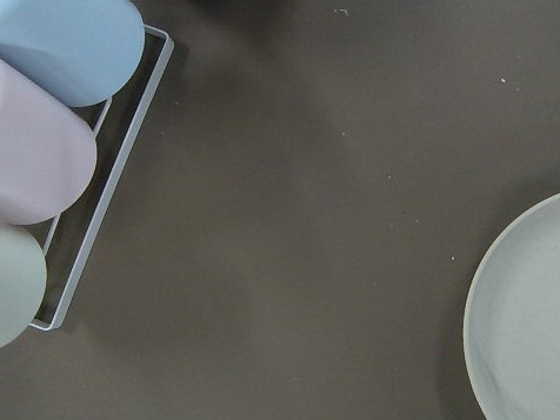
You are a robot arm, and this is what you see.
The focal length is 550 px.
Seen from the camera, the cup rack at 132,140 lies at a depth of 0.395 m.
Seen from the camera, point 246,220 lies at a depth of 0.385 m.
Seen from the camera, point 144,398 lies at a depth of 0.379 m.
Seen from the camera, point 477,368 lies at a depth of 0.346 m.
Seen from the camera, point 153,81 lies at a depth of 0.394 m.
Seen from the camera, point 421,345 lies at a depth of 0.368 m.
